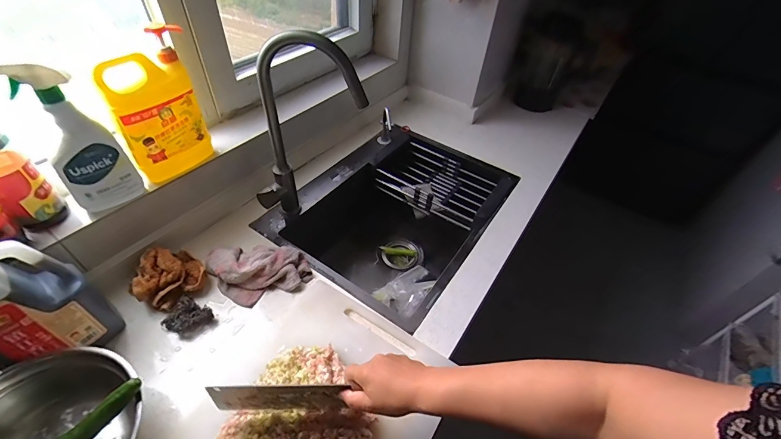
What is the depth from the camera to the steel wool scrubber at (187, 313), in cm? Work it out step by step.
Opposite edges: (194, 298), (167, 330)
Physical span parallel to the image plane ≈ 7.6 cm
Span in pixels = √((194 − 167)² + (330 − 298)²) = 42 px
Focal length ≈ 350 px
Depth = focal length × physical span / span in pixels = 350 × 7.6 / 42 = 63.3 cm
